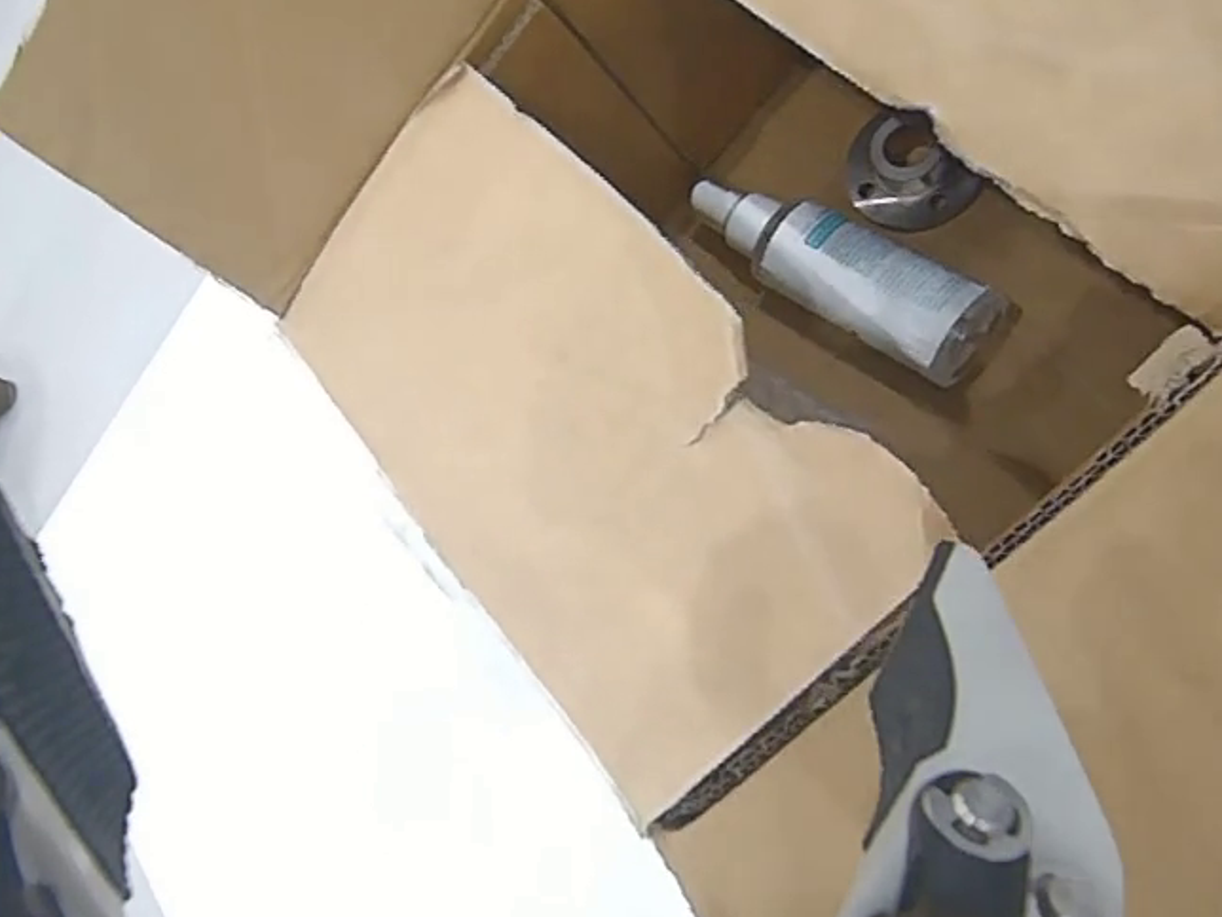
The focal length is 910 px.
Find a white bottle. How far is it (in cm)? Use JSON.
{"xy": [906, 306], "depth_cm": 34.2}
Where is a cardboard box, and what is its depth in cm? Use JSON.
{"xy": [374, 35], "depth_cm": 30.8}
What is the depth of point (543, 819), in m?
0.447
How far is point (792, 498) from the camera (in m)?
0.238
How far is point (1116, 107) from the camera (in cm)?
22.3
